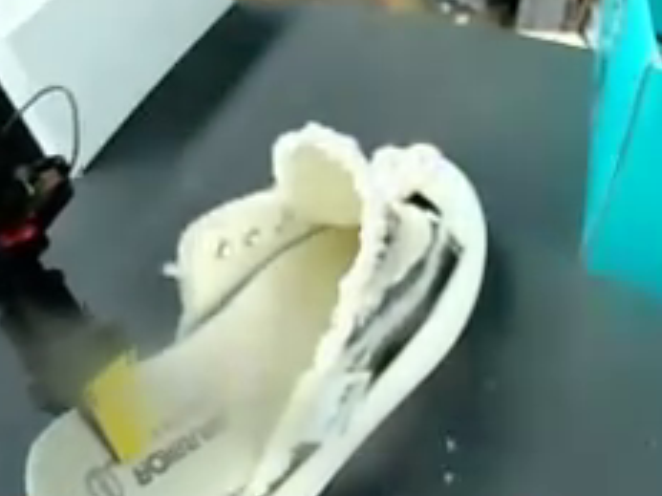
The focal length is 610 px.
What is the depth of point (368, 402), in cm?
28.5
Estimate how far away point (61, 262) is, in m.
0.418
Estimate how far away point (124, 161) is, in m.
0.471
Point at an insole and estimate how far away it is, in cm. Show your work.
Position in the image: (219, 388)
Opposite edges: (175, 345), (259, 457)
Apparent size = sqrt((259 - 175)^2 + (457 - 345)^2) = 140 px
Real size ≈ 6.1 cm
Depth = focal length * real size / apparent size = 610 * 6.1 / 140 = 26.6 cm
